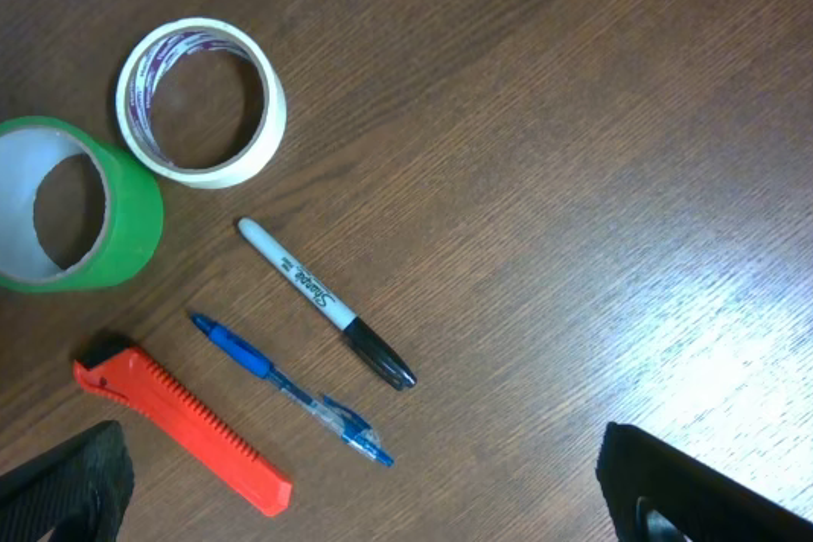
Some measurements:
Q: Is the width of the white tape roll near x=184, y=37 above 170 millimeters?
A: No
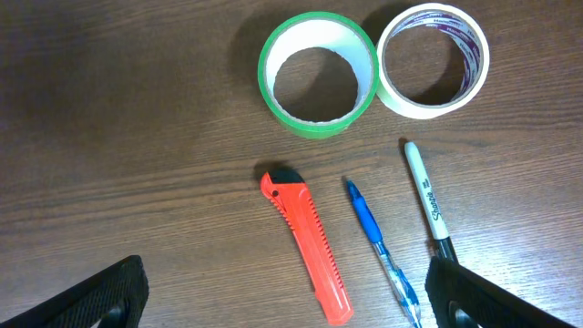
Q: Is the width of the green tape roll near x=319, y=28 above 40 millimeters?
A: Yes
